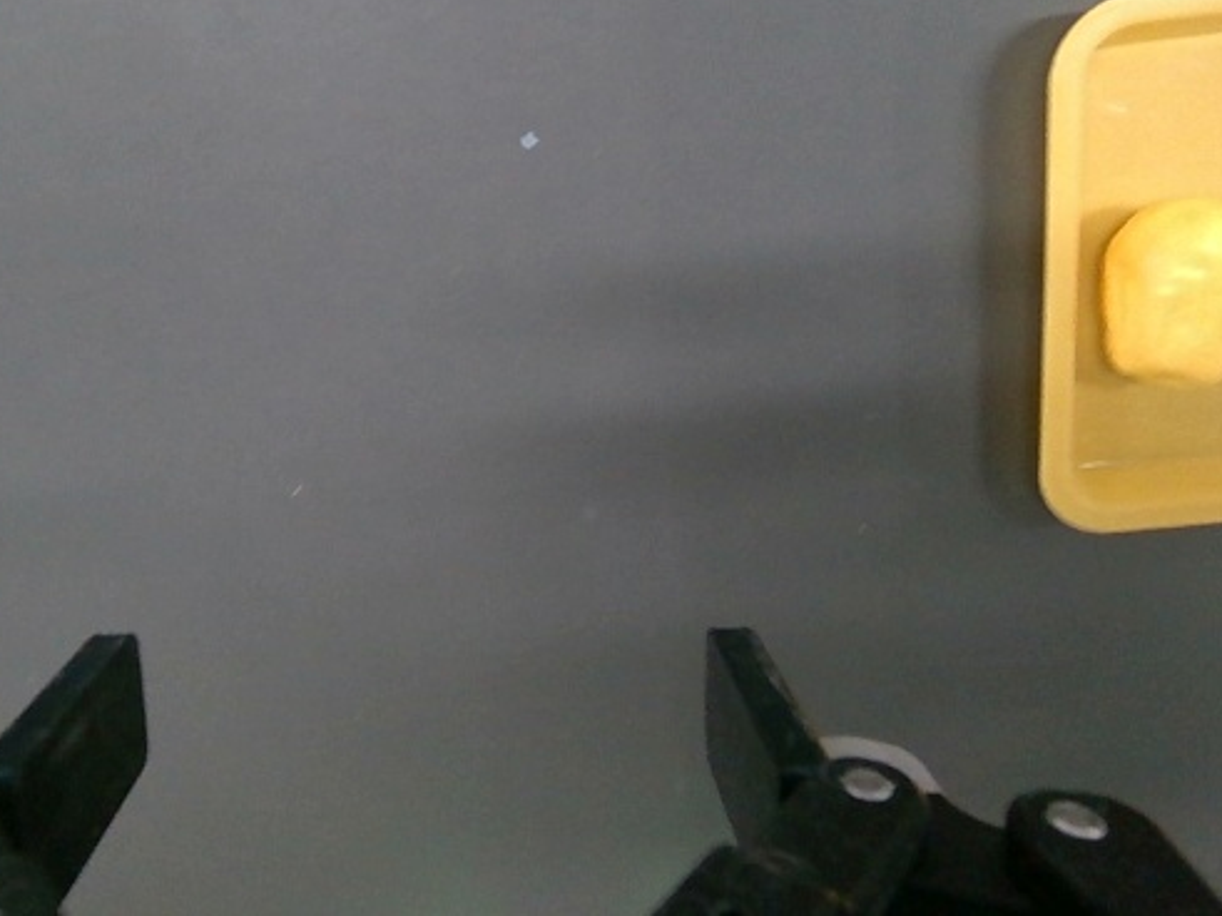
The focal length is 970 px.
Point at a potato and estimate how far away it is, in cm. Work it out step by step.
Pixel: (1178, 289)
Edges: (1182, 200), (1182, 382)
Size in pixels = 382 - 200 = 182 px
Actual size ≈ 8.6 cm
Distance = focal length × actual size / size in pixels = 970 × 8.6 / 182 = 45.8 cm
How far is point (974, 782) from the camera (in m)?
0.565
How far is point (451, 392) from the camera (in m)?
0.515
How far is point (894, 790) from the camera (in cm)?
10.4
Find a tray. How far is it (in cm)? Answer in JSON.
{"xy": [1078, 220], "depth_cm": 45.5}
